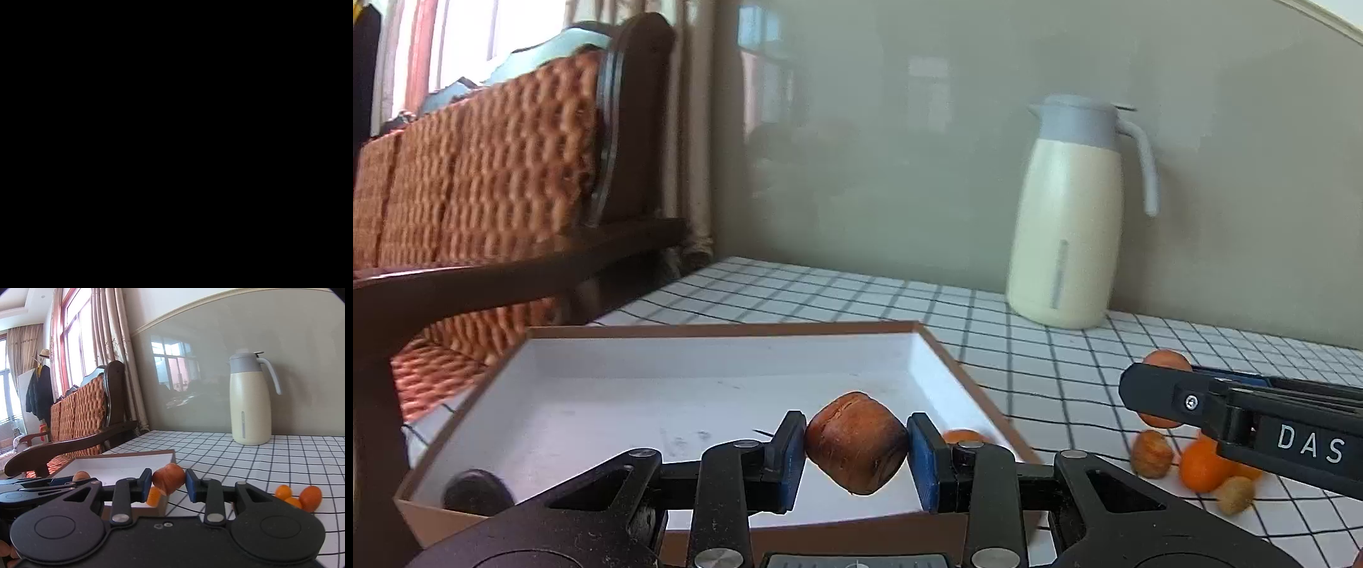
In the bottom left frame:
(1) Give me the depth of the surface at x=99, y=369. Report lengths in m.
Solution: Approximately 0.852 metres.
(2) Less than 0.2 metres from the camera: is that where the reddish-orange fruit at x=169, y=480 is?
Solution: yep
